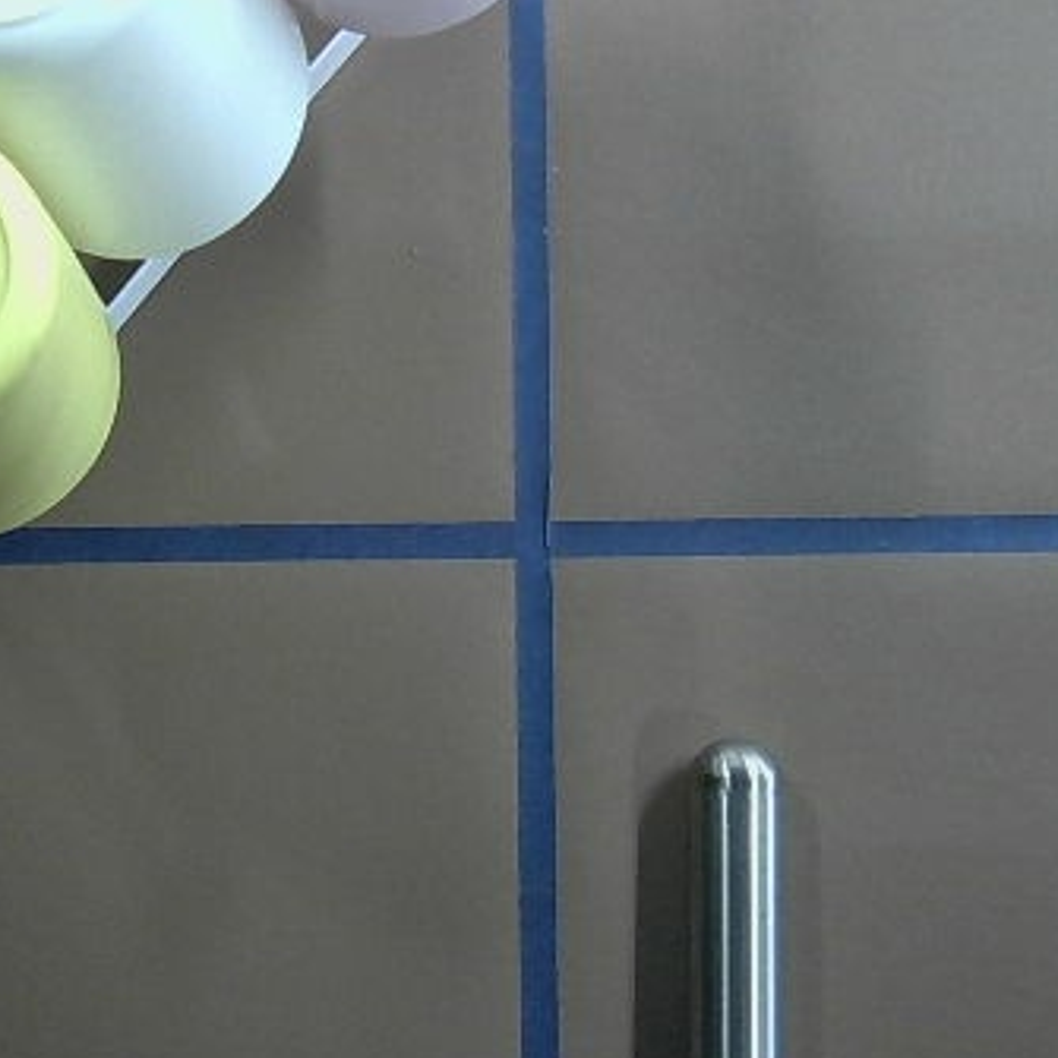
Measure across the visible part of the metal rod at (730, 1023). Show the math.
Actual size ≈ 2.1 cm
Opposite edges: (696, 1023), (781, 1023)
Size in pixels = 781 - 696 = 85 px
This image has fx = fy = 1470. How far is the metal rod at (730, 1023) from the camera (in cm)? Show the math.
Depth = focal length · actual size / size in pixels = 1470 · 2.1 / 85 = 36.3 cm
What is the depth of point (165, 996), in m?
0.389
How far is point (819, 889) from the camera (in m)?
0.385
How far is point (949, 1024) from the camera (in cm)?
38.2
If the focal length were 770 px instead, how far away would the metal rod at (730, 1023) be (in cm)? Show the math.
Depth = focal length · actual size / size in pixels = 770 · 2.1 / 85 = 19.0 cm
